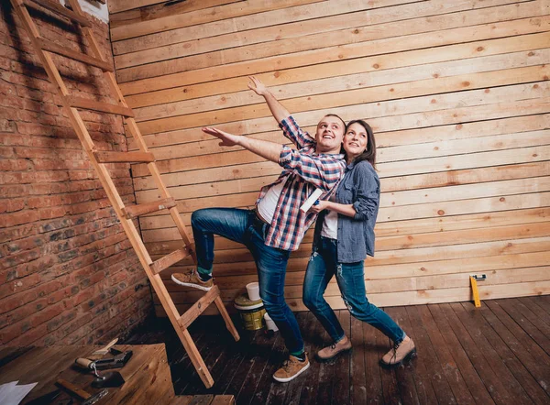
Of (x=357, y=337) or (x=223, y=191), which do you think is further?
(x=223, y=191)

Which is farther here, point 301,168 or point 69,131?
point 69,131

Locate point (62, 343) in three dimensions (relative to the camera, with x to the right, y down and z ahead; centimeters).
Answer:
(-155, 103, 246)

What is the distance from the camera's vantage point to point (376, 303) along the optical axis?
321 centimetres

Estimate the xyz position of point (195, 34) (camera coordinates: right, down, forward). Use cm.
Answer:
(-74, -157, 313)

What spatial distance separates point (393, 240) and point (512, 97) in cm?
156

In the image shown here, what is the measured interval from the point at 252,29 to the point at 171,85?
36.1 inches

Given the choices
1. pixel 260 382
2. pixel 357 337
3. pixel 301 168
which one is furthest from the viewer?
pixel 357 337

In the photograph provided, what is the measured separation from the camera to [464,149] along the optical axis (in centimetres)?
292

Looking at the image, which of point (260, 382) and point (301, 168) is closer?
point (301, 168)

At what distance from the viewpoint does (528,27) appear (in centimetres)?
277

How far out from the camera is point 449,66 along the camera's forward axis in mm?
2863

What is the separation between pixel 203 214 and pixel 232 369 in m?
1.20

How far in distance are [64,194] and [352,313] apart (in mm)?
2308

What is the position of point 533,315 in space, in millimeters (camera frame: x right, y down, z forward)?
(2131, 935, 2770)

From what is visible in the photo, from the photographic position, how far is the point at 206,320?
3.37 m

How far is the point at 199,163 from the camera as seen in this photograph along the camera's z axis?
10.6 feet

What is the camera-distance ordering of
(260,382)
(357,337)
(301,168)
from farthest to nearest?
(357,337), (260,382), (301,168)

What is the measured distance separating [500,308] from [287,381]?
202cm

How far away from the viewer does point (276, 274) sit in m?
2.19

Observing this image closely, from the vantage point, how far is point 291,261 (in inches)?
127

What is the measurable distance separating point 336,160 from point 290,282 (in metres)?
1.66

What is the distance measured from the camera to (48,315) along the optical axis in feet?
7.74
